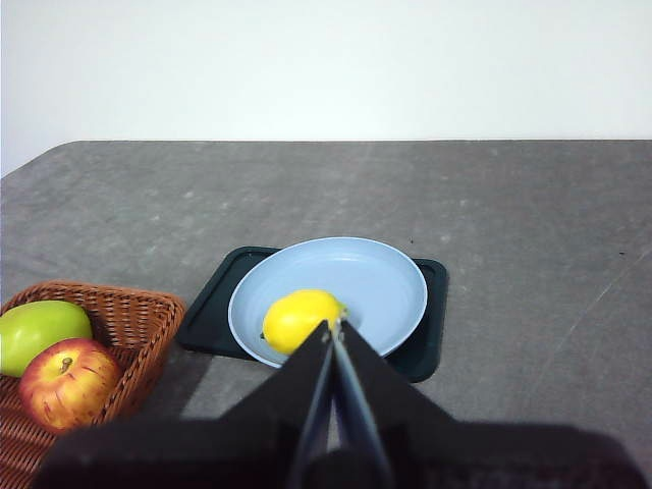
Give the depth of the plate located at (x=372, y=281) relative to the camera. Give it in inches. 19.7 in.
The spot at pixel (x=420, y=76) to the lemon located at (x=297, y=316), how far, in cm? About 49.5 cm.
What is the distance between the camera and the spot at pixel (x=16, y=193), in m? 0.803 m or so.
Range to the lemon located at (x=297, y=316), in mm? Roughly 404 mm from the viewpoint.
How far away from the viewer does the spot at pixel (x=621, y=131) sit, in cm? Roughly 71.0 cm.
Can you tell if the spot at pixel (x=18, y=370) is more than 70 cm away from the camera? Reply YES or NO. NO
